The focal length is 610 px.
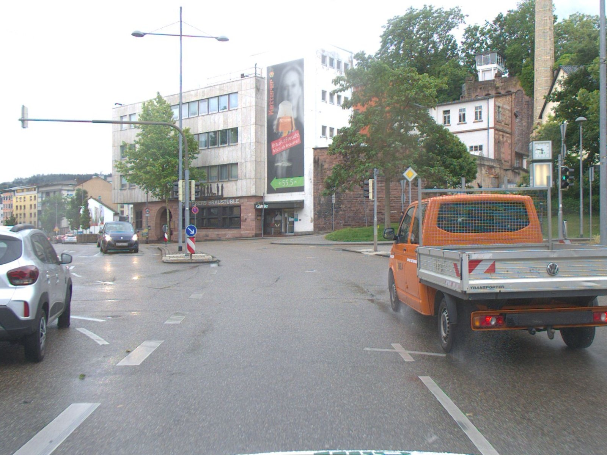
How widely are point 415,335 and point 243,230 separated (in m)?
51.9

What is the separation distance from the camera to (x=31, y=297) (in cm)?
648

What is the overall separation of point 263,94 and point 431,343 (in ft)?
176

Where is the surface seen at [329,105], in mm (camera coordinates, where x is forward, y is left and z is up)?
(56871, -2436, 10786)

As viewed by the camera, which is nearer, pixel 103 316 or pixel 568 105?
pixel 103 316

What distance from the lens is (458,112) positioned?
70.2 meters

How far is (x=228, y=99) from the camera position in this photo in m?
61.1

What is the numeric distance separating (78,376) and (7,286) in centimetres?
112

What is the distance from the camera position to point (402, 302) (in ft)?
30.2

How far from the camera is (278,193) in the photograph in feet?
191

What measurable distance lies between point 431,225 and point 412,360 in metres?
1.94

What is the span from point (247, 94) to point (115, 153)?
22.6 meters

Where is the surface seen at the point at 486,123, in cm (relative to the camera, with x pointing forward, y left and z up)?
(6787, -2048, 1118)

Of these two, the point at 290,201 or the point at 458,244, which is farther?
the point at 290,201

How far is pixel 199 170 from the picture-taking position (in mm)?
60767

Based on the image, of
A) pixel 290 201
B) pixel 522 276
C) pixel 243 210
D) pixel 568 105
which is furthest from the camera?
pixel 243 210

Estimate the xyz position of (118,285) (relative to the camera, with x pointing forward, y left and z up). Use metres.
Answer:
(15.76, 4.70, -1.41)

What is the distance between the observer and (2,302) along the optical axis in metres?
6.35

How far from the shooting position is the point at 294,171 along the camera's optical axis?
57118 millimetres

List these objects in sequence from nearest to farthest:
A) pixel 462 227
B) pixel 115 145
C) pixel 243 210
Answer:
pixel 462 227 → pixel 243 210 → pixel 115 145

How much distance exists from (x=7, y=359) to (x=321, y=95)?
169 feet

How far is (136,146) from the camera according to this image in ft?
233

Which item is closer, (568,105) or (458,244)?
(458,244)
